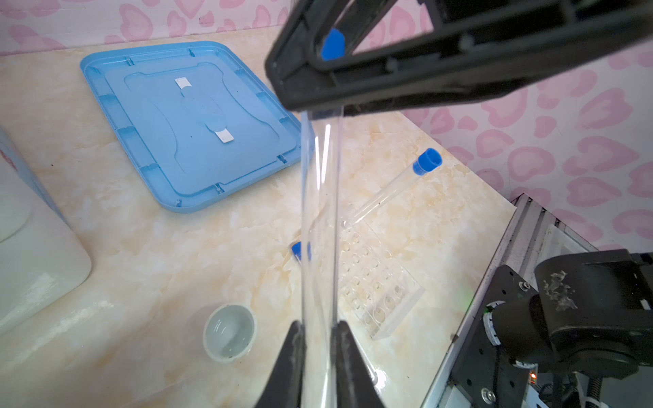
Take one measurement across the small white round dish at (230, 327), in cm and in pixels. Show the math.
Physical size ≈ 4.4 cm
Edge pixels: (204, 329), (255, 337)
Apparent size = √((255 - 204)² + (337 - 329)²) = 52 px
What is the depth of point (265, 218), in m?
0.307
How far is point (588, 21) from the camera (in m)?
0.042
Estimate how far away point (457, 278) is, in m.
0.330
